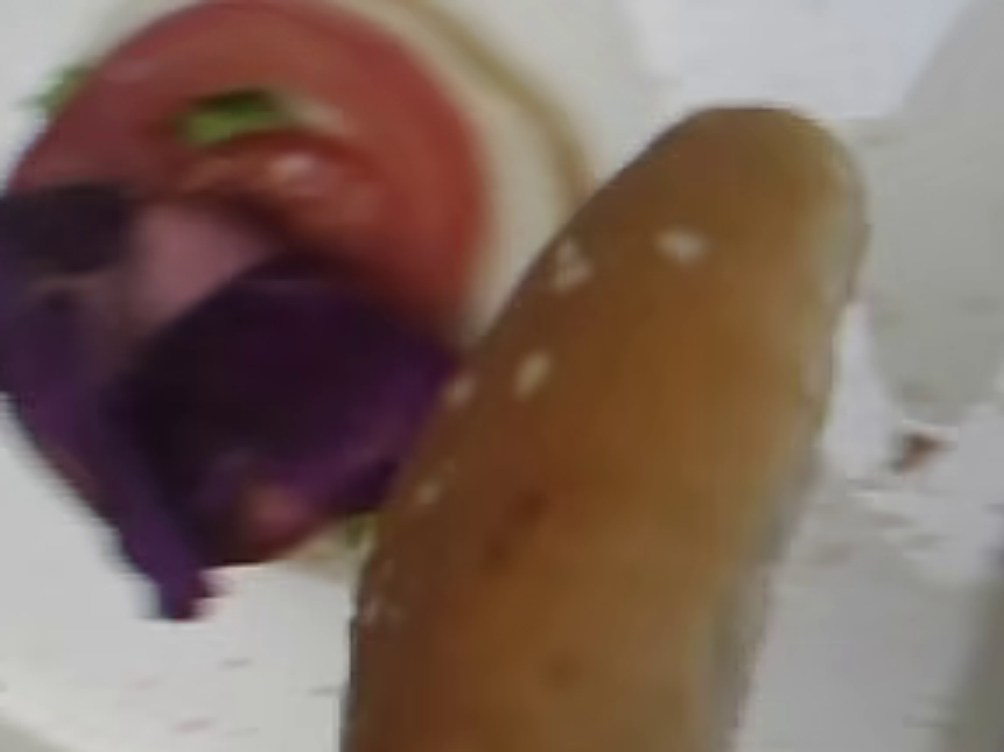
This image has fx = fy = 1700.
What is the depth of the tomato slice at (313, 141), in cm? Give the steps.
Actual size ≈ 5.8 cm
Edge pixels: (94, 70), (483, 196)
Apparent size = √((483 - 94)² + (196 - 70)²) = 409 px
Distance = focal length · actual size / apparent size = 1700 · 5.8 / 409 = 24.1 cm
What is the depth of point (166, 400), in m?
0.224
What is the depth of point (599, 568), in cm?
8.3
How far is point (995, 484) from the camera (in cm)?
23.4
